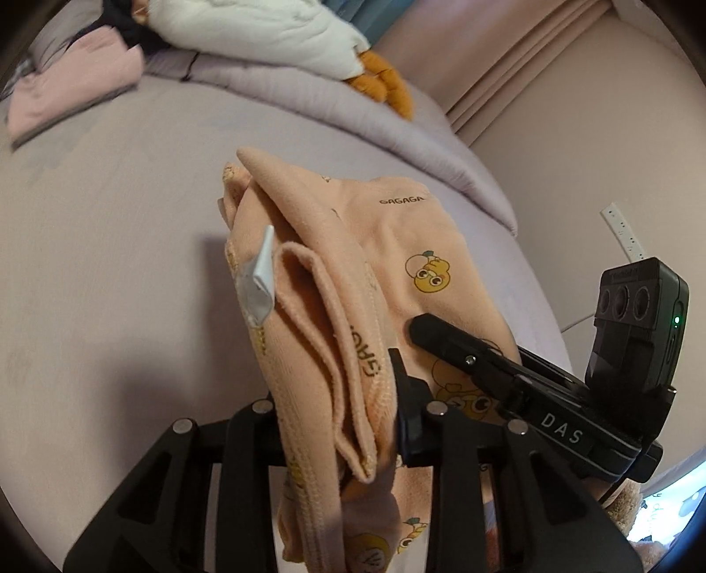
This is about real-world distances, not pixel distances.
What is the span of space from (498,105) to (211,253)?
5.775 ft

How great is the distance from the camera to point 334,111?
46.5 cm

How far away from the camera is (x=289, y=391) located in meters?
0.070

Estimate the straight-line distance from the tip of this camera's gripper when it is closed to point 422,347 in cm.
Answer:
3.7

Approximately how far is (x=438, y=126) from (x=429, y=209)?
1000 mm

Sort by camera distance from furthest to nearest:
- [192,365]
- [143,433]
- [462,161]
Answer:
[462,161] → [192,365] → [143,433]

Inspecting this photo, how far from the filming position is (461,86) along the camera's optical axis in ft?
3.636

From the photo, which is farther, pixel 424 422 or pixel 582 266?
pixel 582 266

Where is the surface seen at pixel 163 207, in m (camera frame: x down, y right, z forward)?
(-0.077, -0.183, 0.204)

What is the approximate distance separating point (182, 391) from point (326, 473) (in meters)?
0.140

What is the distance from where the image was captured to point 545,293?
1108 millimetres

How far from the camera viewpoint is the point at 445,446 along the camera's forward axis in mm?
61

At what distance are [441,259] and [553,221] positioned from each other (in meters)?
1.366

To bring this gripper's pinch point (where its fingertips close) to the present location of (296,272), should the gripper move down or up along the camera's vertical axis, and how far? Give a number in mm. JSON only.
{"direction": "up", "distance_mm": 40}

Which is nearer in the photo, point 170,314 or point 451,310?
point 451,310

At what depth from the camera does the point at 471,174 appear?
670 millimetres

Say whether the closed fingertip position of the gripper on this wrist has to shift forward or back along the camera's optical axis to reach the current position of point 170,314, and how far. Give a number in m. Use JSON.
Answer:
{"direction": "forward", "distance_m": 0.036}

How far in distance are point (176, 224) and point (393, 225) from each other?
0.635 feet

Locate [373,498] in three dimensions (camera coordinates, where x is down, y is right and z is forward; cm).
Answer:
(7.2, 0.7, 7.2)

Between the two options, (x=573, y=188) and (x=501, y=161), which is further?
(x=501, y=161)

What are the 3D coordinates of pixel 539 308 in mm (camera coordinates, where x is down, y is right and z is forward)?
(60, 534, 649)

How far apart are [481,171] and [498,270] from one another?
0.416m

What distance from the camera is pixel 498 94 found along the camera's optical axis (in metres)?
1.137

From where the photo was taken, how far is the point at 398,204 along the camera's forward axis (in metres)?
0.176

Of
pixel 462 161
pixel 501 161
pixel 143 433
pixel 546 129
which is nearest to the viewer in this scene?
pixel 143 433

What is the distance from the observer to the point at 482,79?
1.060 meters

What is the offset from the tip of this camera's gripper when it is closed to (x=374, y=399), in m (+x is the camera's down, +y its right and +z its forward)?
(-0.001, 0.006, -0.054)
